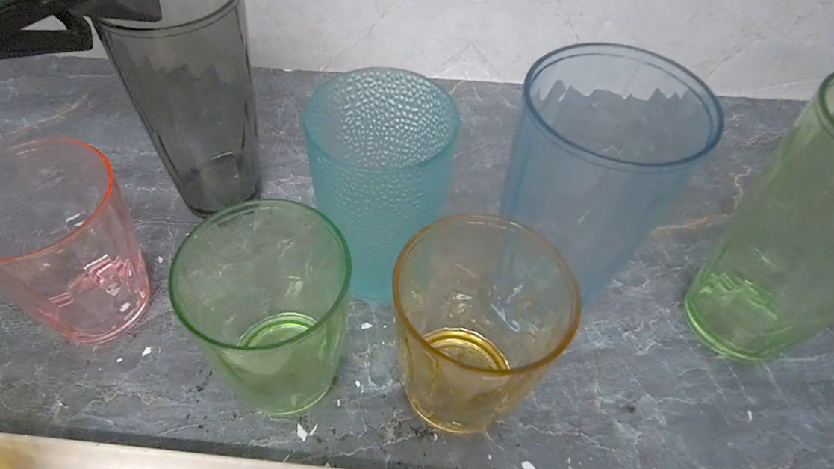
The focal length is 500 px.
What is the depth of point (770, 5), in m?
0.41
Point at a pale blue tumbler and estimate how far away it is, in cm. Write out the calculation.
Position in the image: (383, 123)
Endpoints: (314, 195), (451, 172)
Apparent size = sqrt((451 - 314)^2 + (195 - 172)^2) = 139 px
Physical size: about 7.1 cm
Distance = focal length * physical size / apparent size = 500 * 7.1 / 139 = 25.5 cm
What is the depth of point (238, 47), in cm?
28.4
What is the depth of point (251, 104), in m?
0.32
